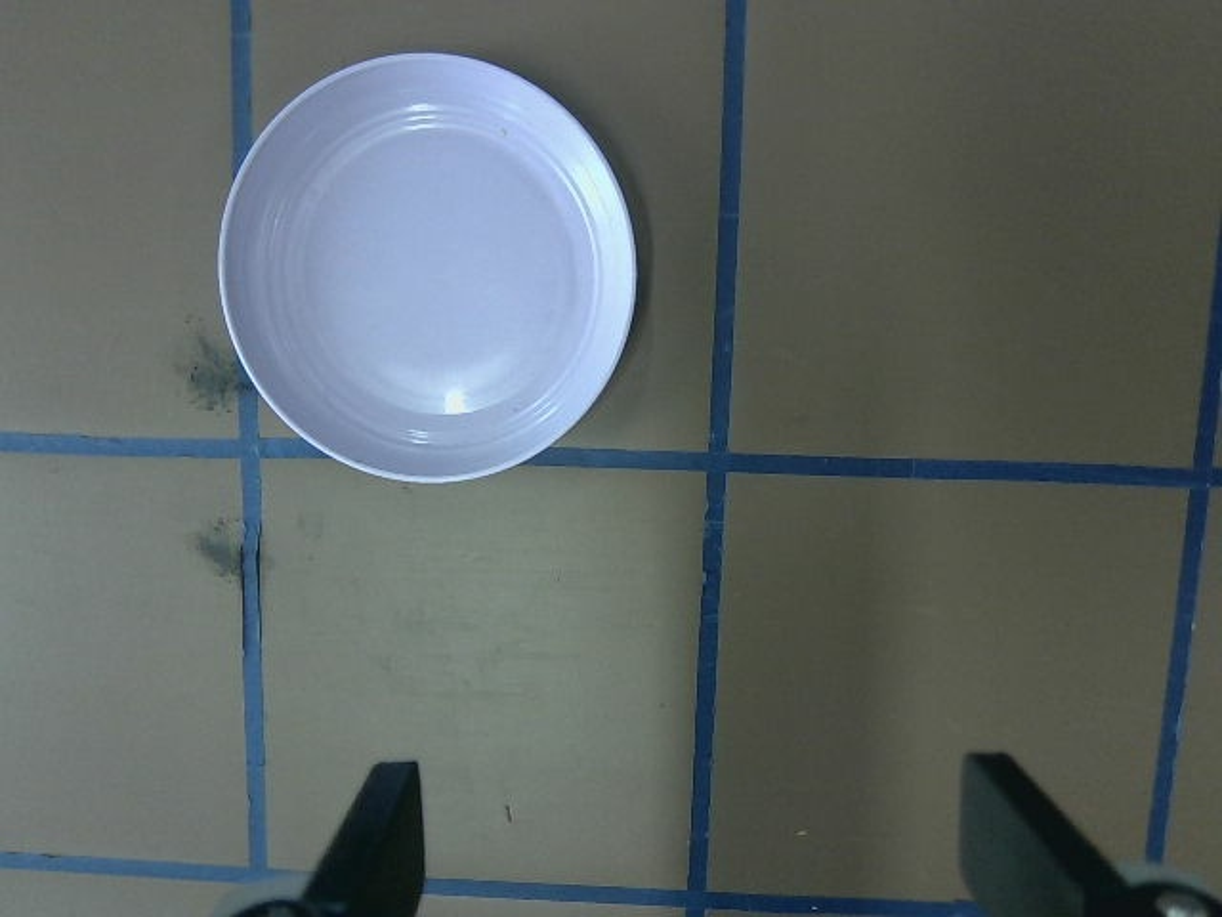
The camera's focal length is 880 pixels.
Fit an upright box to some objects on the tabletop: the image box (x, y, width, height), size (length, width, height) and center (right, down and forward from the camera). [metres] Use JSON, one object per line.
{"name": "white plate", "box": [218, 53, 418, 428], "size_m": [0.193, 0.191, 0.023], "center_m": [-0.089, -0.089, 0.429]}

